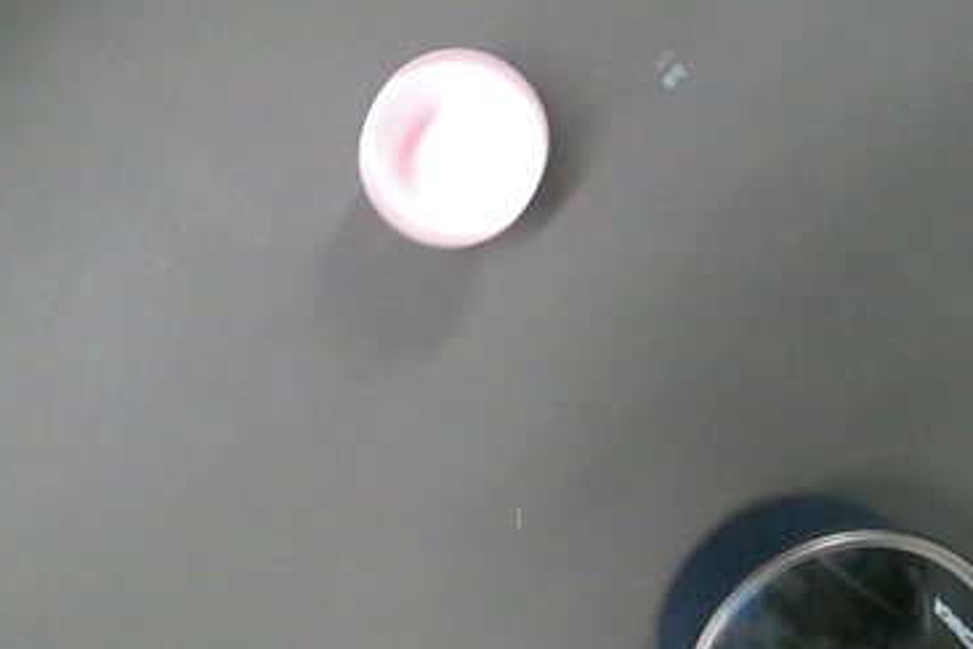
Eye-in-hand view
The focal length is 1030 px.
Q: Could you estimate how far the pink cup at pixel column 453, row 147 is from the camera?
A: 47.1 cm.
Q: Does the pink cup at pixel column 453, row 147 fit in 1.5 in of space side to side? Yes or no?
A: No.
